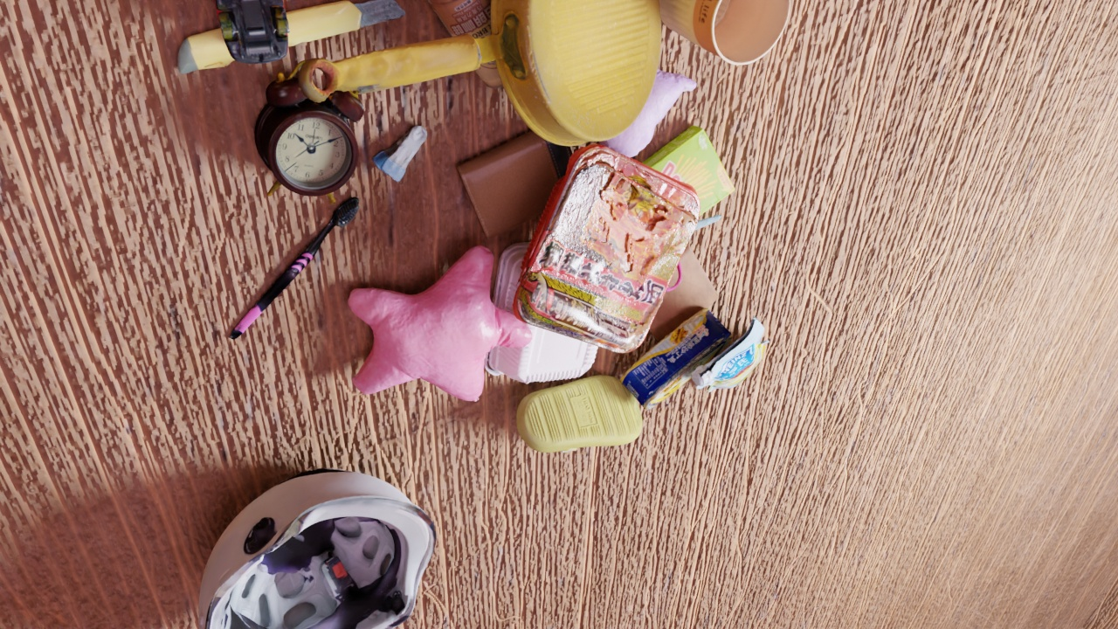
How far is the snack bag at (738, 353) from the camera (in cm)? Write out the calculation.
Opposite edges: (696, 387), (764, 326)
Actual size ≈ 11.6 cm
Size in pixels = √((764 - 696)² + (387 - 326)²) = 91 px
Focal length ≈ 800 px
Depth = focal length × actual size / size in pixels = 800 × 11.6 / 91 = 102.0 cm
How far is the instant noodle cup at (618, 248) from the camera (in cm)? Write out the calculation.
Opposite edges: (642, 162), (568, 336)
Actual size ≈ 19.0 cm
Size in pixels = √((642 - 568)² + (336 - 162)²) = 189 px
Depth = focal length × actual size / size in pixels = 800 × 19.0 / 189 = 80.4 cm
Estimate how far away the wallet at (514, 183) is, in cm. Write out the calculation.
Opposite edges: (468, 197), (571, 150)
Actual size ≈ 11.5 cm
Size in pixels = √((571 - 468)² + (197 - 150)²) = 113 px
Depth = focal length × actual size / size in pixels = 800 × 11.5 / 113 = 81.4 cm
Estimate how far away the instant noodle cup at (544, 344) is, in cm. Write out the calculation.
Opposite edges: (526, 242), (526, 384)
Actual size ≈ 16.1 cm
Size in pixels = 384 - 242 = 142 px
Depth = focal length × actual size / size in pixels = 800 × 16.1 / 142 = 90.7 cm
